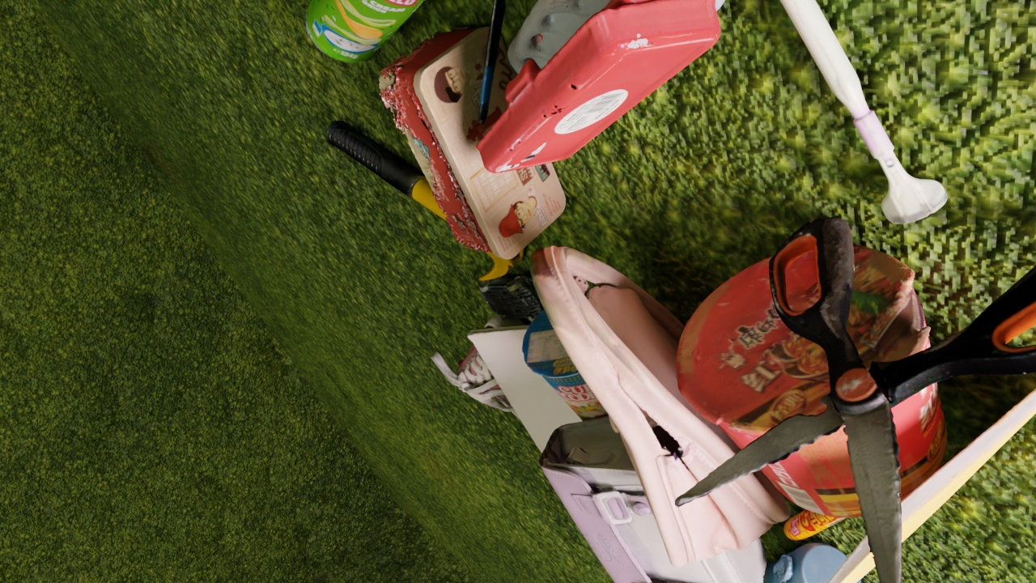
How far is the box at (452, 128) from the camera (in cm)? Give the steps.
Opposite edges: (425, 40), (531, 241)
True span: about 18.2 cm
Apparent span = sqrt((531 - 425)^2 + (241 - 40)^2) = 227 px
Focal length: about 740 px
Depth = focal length * true span / apparent span = 740 * 18.2 / 227 = 59.3 cm
